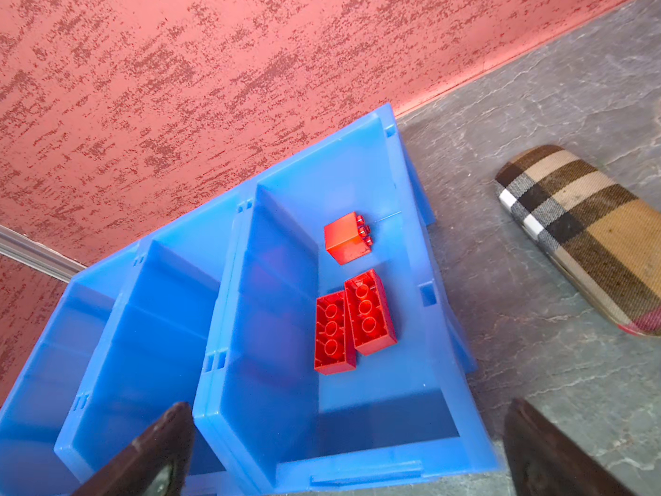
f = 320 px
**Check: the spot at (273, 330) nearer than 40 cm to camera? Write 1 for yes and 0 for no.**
1

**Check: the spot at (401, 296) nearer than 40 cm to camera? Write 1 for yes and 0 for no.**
1

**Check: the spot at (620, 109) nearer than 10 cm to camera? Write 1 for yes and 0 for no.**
0

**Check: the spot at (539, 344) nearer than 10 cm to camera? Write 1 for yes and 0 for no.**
0

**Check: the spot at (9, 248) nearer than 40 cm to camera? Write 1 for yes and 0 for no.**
0

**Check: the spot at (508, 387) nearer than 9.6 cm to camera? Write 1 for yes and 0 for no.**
0

